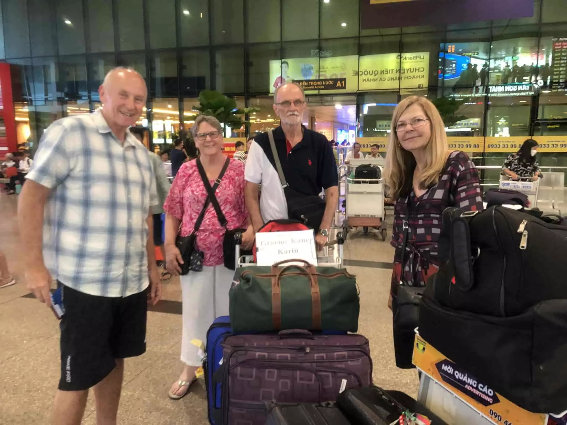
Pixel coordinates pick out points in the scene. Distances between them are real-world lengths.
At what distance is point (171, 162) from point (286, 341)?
199 inches

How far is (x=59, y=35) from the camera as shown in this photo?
669 inches

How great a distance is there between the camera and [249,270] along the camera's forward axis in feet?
5.90

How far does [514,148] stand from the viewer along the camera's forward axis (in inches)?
491

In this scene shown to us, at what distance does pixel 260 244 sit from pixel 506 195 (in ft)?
3.98

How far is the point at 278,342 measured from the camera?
65.1 inches

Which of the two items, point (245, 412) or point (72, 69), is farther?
point (72, 69)

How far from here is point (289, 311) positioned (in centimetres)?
168

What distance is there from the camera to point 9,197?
14.2 m

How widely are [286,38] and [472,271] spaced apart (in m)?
15.0

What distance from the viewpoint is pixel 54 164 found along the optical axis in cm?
154

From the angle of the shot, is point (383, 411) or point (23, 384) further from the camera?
point (23, 384)

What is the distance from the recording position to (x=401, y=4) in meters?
8.75

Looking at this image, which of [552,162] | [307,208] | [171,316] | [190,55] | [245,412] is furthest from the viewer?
[190,55]

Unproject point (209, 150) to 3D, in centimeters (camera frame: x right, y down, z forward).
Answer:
(-45, -38, 244)

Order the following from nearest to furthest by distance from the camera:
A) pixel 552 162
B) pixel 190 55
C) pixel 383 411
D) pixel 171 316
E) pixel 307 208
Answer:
pixel 383 411, pixel 307 208, pixel 171 316, pixel 552 162, pixel 190 55

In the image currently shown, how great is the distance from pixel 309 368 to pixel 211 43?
15.5 m

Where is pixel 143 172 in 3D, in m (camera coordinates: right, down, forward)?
(-0.65, -0.19, 1.87)

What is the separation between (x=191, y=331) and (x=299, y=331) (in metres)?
1.09

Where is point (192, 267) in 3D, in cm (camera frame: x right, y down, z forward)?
(-55, 33, 240)

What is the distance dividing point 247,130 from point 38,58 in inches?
412

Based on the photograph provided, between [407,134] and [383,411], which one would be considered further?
[407,134]

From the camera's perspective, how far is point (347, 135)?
23250mm
